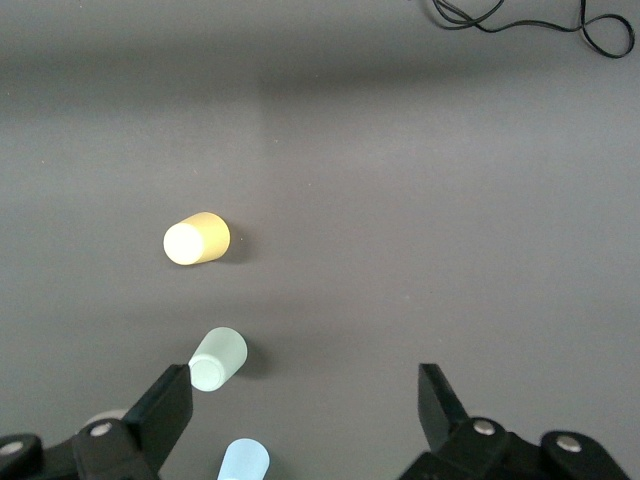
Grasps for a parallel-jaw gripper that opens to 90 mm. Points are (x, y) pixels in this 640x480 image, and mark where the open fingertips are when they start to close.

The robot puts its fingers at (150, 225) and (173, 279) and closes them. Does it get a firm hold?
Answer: No

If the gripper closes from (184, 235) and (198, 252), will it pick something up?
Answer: No

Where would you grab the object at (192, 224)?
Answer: [[185, 212], [207, 267]]

